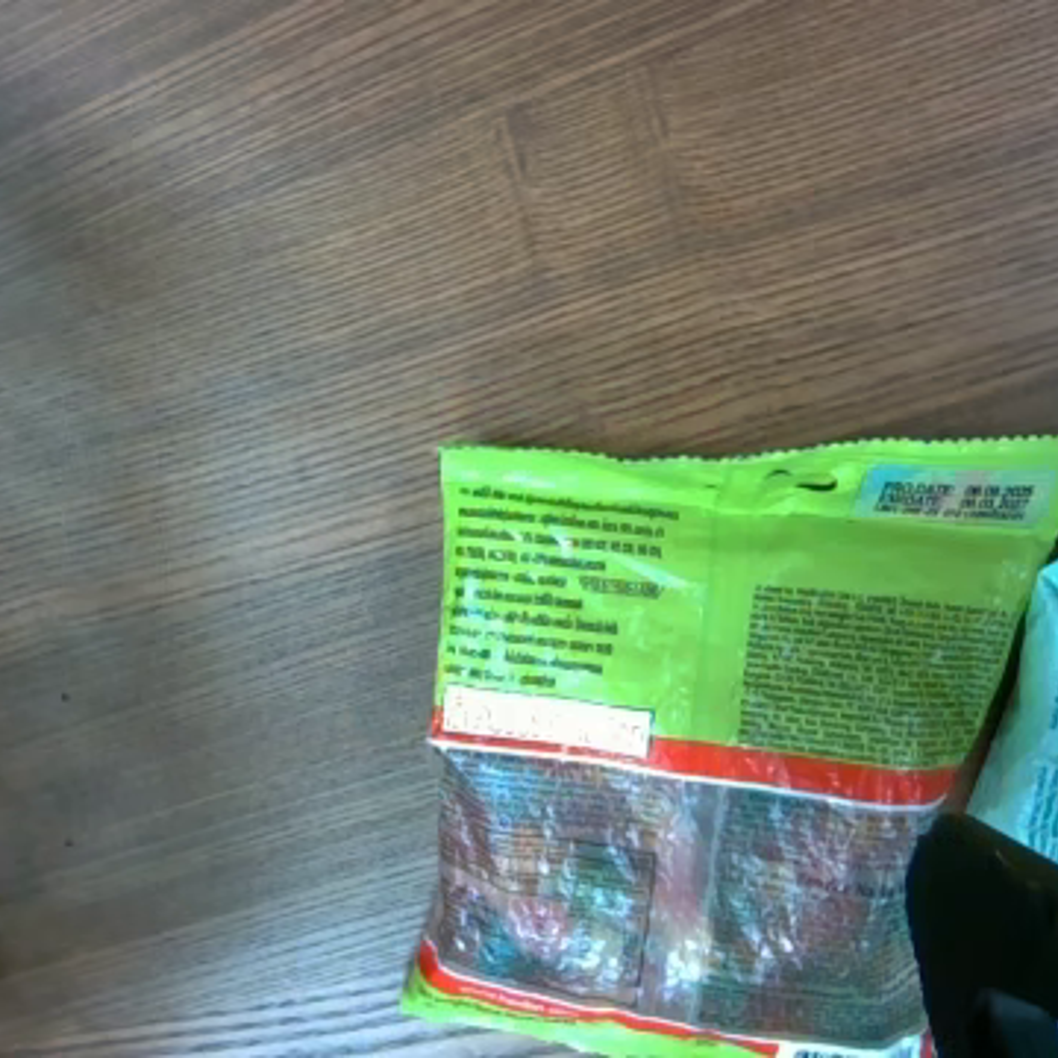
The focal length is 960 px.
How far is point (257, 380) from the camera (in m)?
0.258
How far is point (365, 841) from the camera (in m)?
0.270
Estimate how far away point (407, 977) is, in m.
0.258
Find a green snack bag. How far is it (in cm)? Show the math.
Pixel: (727, 618)
Endpoints: (433, 716), (966, 755)
Span in pixels = √((966 − 433)² + (755 − 716)²) = 534 px
Actual span ≈ 12.3 cm
Depth = focal length × actual span / span in pixels = 960 × 12.3 / 534 = 22.1 cm
